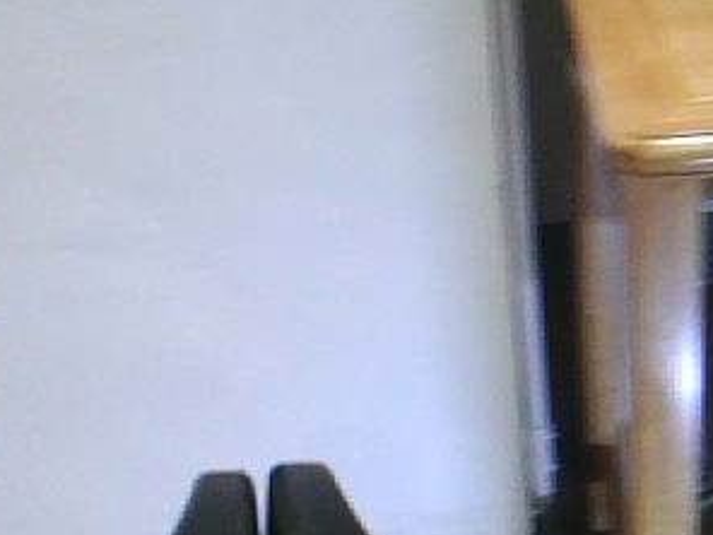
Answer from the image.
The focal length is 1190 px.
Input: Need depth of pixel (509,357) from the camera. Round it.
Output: 104 centimetres
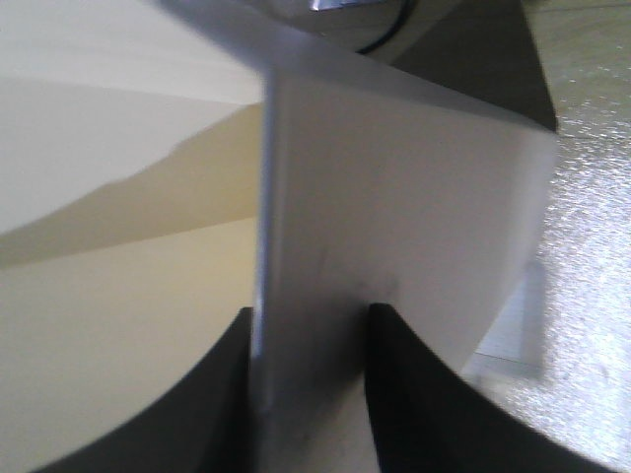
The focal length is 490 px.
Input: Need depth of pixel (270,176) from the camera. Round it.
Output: 8 centimetres
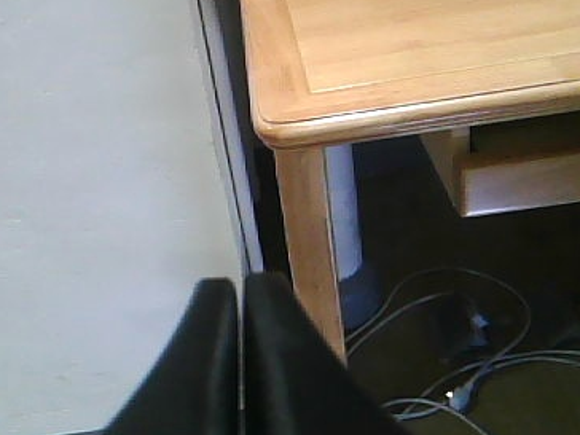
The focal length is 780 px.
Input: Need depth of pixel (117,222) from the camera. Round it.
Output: 94 centimetres
